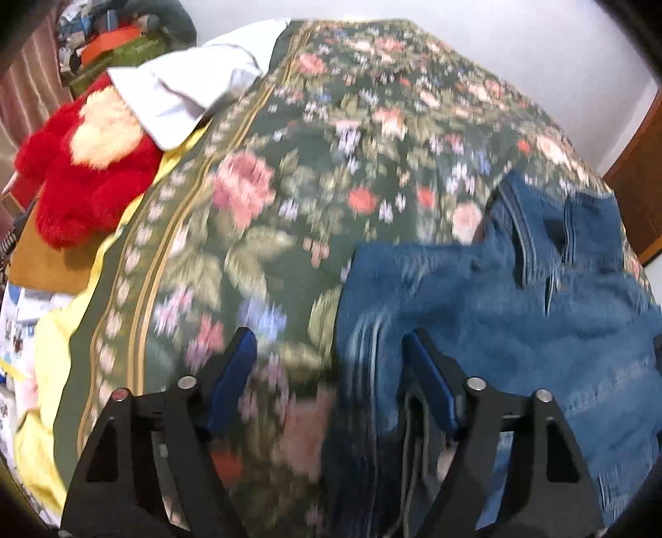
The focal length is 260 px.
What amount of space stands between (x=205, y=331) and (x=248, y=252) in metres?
0.053

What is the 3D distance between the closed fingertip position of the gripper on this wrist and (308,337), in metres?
0.013

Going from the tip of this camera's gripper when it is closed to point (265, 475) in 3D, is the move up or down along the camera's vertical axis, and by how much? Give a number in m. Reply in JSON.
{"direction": "down", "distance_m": 0.064}

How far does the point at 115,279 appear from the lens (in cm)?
10.3

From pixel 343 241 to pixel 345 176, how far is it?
5.5 cm

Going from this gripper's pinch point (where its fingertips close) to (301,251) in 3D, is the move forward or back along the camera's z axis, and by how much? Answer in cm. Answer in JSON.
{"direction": "forward", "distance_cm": 2.7}

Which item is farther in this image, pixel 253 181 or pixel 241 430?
pixel 253 181

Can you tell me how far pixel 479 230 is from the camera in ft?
0.631

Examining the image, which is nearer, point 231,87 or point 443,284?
point 443,284

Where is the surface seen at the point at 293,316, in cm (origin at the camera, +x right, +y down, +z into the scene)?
(-2.0, 2.7, 13.5)

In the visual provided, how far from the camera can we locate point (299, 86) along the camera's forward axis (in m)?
0.253

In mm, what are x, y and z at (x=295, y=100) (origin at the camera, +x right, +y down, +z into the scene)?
(-40, -187, 240)

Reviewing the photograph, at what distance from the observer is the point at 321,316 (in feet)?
0.471

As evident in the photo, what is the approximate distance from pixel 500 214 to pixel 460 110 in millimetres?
222

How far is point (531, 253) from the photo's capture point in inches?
6.37

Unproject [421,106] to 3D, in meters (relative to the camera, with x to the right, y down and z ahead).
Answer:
(0.129, -0.230, 0.295)

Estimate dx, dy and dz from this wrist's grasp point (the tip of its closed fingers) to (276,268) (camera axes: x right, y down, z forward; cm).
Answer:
(-3.1, -3.4, 1.3)

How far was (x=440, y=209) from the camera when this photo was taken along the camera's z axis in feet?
0.661

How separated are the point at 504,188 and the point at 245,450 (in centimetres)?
25.8

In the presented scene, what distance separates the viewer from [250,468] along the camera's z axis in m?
0.086

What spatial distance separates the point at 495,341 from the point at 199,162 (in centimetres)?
25.7

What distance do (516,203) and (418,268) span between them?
0.112 metres

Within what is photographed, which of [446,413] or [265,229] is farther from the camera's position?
[265,229]

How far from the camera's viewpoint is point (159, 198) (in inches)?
5.35

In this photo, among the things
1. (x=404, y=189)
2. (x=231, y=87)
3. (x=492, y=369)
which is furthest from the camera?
(x=231, y=87)

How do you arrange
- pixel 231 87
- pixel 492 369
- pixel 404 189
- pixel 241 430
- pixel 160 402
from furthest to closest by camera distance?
pixel 231 87
pixel 404 189
pixel 492 369
pixel 241 430
pixel 160 402

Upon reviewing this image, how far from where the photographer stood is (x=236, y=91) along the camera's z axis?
27.8cm
